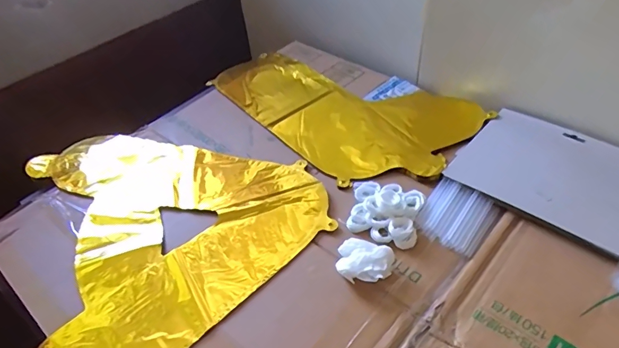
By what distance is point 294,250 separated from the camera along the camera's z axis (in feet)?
1.475

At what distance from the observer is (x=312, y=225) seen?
1.530 feet

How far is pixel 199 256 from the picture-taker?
450 millimetres

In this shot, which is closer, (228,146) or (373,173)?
(373,173)

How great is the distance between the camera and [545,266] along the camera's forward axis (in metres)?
0.420

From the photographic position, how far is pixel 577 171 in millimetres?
495

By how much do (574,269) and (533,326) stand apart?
8.6cm

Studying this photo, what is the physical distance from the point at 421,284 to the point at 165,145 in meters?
0.392

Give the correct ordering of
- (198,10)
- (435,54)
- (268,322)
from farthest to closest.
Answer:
(198,10) > (435,54) > (268,322)

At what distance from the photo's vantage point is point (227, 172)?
1.779 feet

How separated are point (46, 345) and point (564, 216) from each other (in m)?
0.546

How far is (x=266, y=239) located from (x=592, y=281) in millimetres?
333

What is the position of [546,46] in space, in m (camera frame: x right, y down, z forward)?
(0.335, -0.178, 0.612)

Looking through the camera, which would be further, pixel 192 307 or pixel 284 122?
pixel 284 122

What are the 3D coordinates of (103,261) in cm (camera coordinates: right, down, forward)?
(-22.9, 9.8, 45.6)

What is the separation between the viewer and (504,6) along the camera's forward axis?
1.901 ft

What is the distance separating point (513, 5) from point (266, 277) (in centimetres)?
48.4

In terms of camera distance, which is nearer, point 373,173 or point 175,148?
point 373,173

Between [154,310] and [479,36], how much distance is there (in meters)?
0.550

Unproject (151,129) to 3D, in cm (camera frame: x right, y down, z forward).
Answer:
(-24.4, -6.7, 65.0)

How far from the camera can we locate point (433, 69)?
2.138 ft

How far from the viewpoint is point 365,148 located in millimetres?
558

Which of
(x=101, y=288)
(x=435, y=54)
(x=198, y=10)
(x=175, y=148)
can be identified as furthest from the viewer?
(x=198, y=10)
